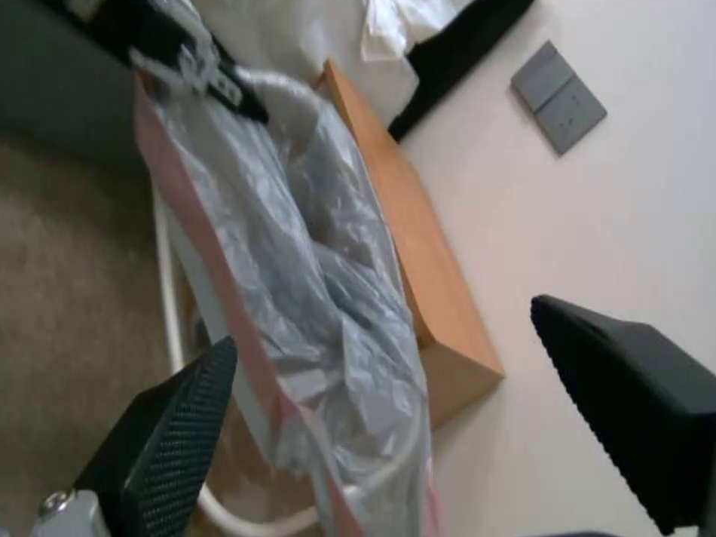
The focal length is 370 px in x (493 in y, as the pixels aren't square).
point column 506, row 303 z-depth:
66.8 centimetres
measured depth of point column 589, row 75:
66.5 centimetres
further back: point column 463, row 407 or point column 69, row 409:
Point column 463, row 407
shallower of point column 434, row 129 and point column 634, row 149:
Point column 634, row 149
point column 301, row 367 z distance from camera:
22.1 centimetres
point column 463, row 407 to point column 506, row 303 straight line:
16.2 centimetres
